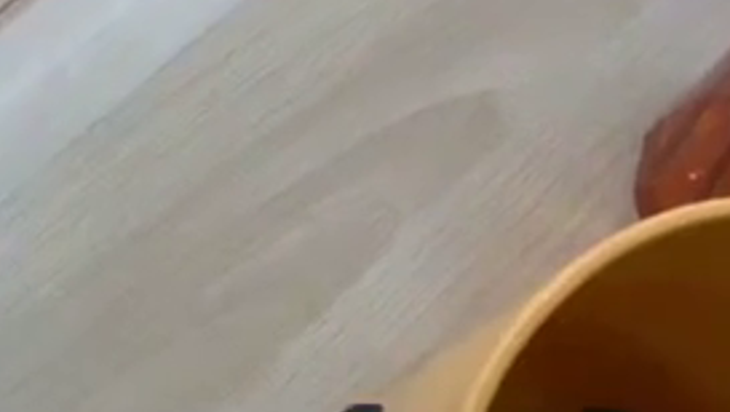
the surface at (707,327) vs the surface at (442,41) nearer = The surface at (707,327)
larger camera distance the surface at (295,292) or the surface at (65,76) = The surface at (65,76)
distance from camera to the surface at (439,6) = 24.8 centimetres
the surface at (49,97) depth from viewpoint = 26.2 centimetres
Euclidean the surface at (707,327)–the surface at (442,41) = 14.1 centimetres
